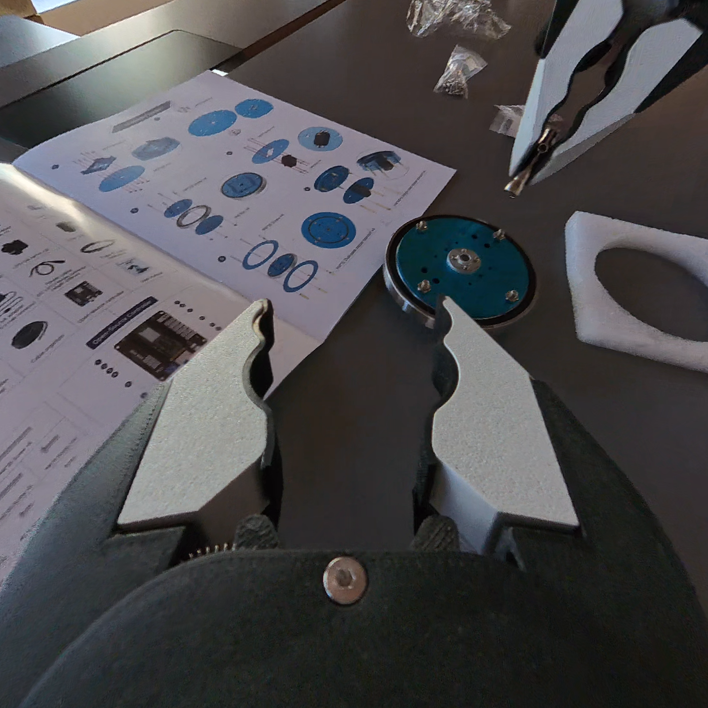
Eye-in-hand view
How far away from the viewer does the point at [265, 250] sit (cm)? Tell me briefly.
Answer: The point at [265, 250] has a depth from the camera of 23.9 cm.
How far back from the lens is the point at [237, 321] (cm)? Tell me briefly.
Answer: From where the picture was taken, the point at [237, 321] is about 11.6 cm away.
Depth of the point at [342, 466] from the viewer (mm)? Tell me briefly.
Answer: The point at [342, 466] has a depth from the camera of 177 mm.
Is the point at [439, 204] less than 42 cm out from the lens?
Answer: Yep.
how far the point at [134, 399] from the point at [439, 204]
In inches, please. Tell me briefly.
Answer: The real-world distance between the point at [134, 399] and the point at [439, 204] is approximately 9.8 in.
